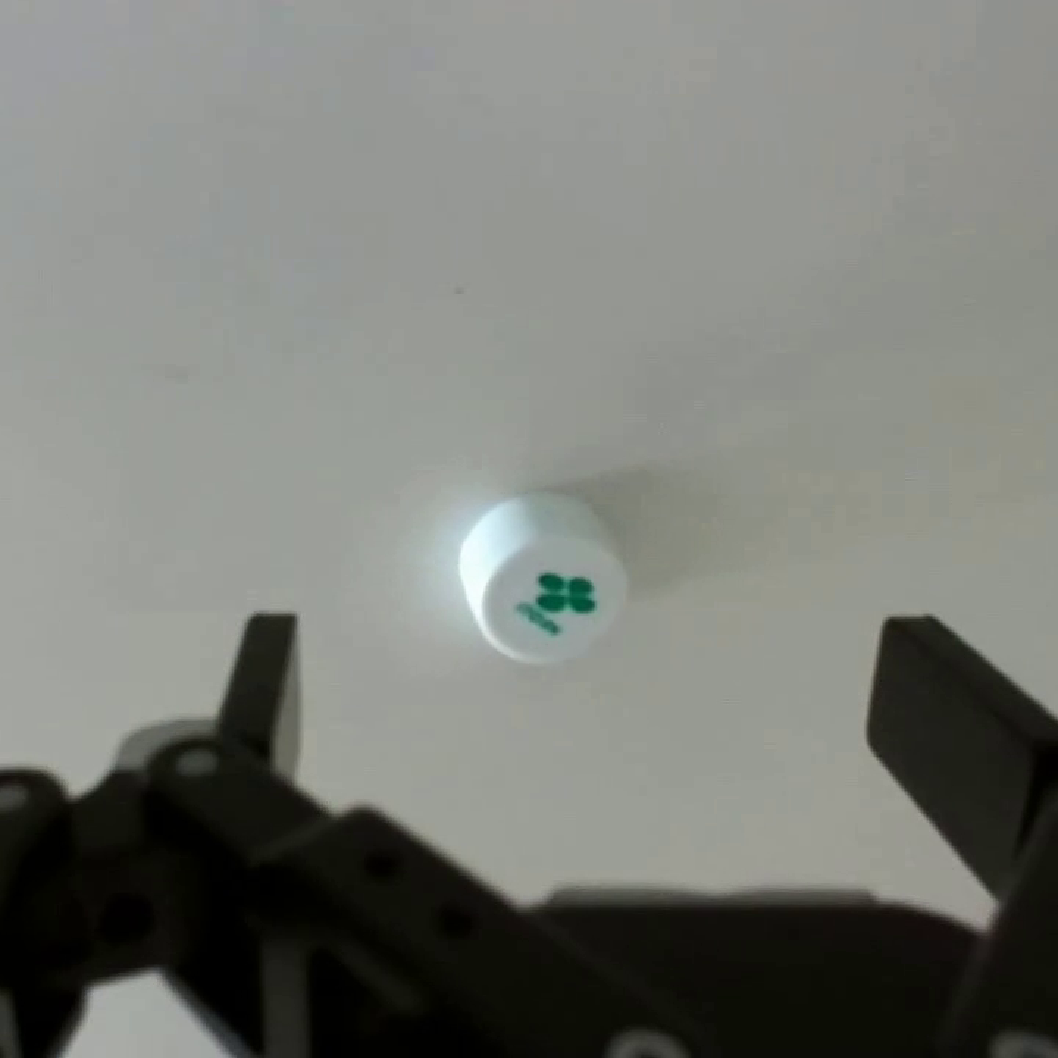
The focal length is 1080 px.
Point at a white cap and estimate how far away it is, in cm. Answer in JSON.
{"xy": [541, 567], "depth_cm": 20.3}
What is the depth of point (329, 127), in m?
0.171
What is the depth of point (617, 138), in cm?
17.6
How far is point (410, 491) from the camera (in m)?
0.205
